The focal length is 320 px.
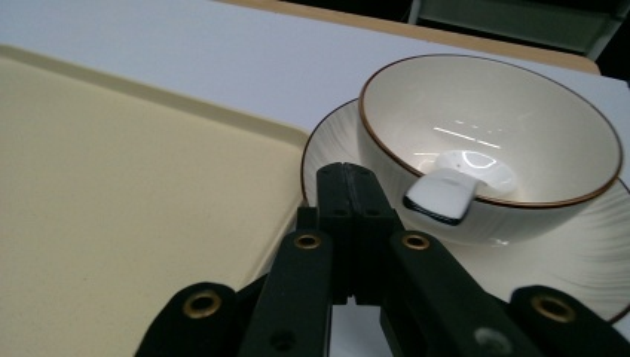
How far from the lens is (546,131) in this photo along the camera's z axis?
170 millimetres

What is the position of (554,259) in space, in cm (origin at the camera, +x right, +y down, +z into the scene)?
(12.9, 4.4, 17.2)

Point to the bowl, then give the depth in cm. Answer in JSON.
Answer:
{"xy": [491, 142], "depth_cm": 19.0}

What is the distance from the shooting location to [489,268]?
6.64 inches

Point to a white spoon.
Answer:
[442,195]

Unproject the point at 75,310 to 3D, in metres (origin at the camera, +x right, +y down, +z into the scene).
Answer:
(-0.116, 0.064, 0.156)

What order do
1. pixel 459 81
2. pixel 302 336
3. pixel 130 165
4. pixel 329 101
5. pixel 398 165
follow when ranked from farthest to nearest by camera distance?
pixel 329 101 > pixel 130 165 > pixel 459 81 > pixel 398 165 > pixel 302 336

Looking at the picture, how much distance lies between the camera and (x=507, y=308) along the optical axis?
0.061m

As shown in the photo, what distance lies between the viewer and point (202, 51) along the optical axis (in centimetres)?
34.4

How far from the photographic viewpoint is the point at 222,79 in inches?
12.10

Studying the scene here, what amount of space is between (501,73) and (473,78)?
0.015m

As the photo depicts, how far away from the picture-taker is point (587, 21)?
1.259 meters

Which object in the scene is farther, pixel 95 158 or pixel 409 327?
pixel 95 158

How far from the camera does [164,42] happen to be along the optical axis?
1.168 feet

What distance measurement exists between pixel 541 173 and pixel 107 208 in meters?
0.248

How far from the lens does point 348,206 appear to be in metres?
0.086

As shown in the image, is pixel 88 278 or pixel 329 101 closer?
pixel 88 278

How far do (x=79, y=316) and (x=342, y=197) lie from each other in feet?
0.490

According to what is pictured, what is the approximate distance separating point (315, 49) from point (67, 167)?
25.5 cm
